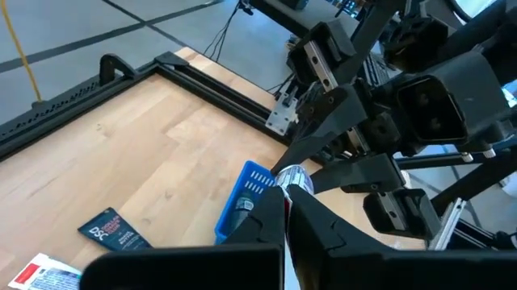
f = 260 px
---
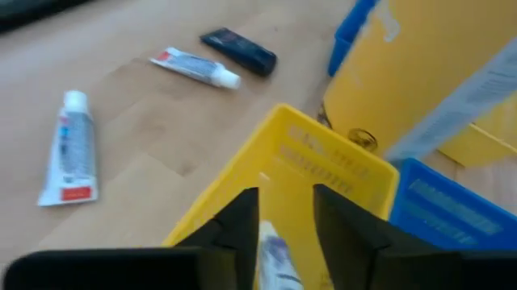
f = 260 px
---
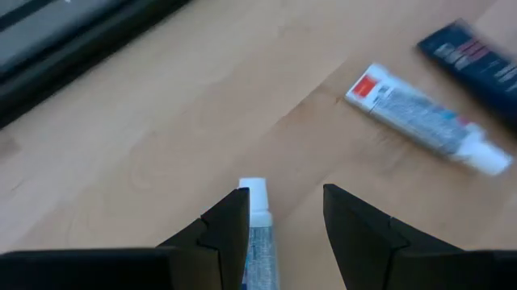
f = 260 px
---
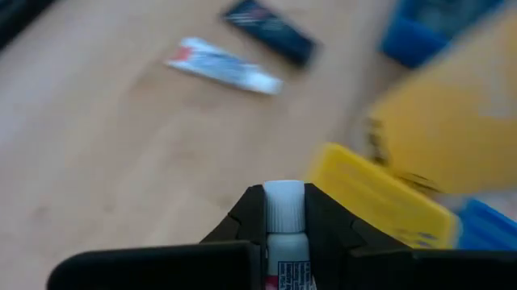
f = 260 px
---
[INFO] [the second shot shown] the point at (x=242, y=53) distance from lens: 310 mm
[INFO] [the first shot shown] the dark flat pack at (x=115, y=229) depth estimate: 326 mm
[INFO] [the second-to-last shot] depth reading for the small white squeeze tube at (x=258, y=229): 137 mm
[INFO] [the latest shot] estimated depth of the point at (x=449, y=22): 280 mm
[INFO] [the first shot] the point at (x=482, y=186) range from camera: 517 mm
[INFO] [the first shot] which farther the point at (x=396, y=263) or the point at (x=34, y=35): the point at (x=34, y=35)
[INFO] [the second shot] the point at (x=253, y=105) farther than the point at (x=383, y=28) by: 123 mm
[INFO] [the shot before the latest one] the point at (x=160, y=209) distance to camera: 157 mm
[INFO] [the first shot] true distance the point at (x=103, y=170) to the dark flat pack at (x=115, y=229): 106 mm
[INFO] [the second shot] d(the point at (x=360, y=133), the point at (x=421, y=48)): 79 mm
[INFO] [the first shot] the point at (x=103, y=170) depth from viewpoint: 387 mm
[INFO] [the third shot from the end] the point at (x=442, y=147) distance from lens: 301 mm
